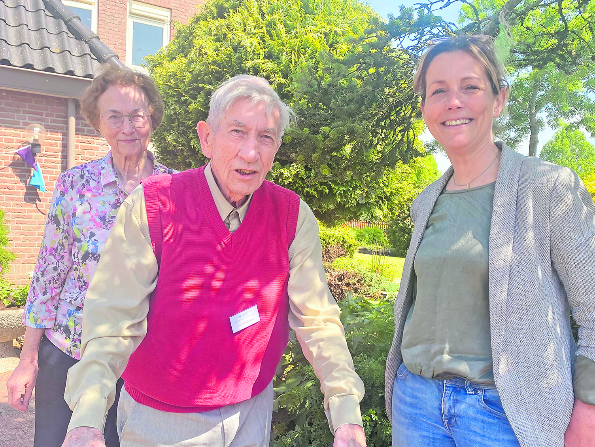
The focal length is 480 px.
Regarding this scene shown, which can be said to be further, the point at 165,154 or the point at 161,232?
the point at 165,154

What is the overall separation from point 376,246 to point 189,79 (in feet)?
46.8

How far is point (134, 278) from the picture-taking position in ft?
4.89

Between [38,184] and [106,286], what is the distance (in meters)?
6.04

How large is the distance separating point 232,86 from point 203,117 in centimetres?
551

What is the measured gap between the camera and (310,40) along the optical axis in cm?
654

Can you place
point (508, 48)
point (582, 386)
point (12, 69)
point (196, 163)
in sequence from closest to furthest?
point (582, 386) → point (508, 48) → point (12, 69) → point (196, 163)

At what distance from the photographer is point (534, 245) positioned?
155 cm

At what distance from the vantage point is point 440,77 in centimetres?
183

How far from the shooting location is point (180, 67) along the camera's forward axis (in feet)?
23.5

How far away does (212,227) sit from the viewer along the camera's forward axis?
5.30ft

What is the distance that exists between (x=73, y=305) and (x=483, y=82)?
1.95m

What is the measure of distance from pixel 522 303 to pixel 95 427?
4.30 feet

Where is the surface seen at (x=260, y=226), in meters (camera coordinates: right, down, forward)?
(-0.13, 0.01, 1.69)

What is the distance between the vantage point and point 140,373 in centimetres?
157

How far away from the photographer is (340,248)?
11425 mm

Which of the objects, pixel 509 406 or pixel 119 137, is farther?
pixel 119 137

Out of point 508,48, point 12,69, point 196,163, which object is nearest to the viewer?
point 508,48

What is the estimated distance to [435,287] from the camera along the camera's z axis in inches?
67.1

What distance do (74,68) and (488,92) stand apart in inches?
239

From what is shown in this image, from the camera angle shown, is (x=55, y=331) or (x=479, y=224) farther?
(x=55, y=331)

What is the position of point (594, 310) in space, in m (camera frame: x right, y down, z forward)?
(0.90, 0.26, 1.46)

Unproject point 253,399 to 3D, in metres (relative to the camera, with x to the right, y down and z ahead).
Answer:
(-0.15, 0.61, 1.69)
